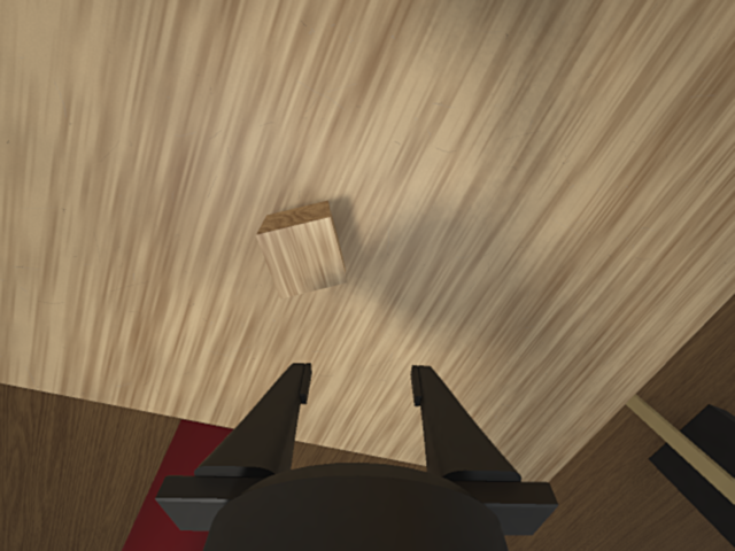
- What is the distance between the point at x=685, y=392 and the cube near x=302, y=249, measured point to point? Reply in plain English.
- In the real scene, the point at x=685, y=392 and the cube near x=302, y=249 are separated by 1898mm, point to point.
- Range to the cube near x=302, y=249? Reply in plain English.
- The distance from the camera to the cube near x=302, y=249 comes out to 179mm.
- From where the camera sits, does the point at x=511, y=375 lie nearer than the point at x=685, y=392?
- Yes
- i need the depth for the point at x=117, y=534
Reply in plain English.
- The range from the camera to the point at x=117, y=534 is 1270mm.
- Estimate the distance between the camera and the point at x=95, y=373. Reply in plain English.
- From the lens, the point at x=95, y=373 is about 240mm away.
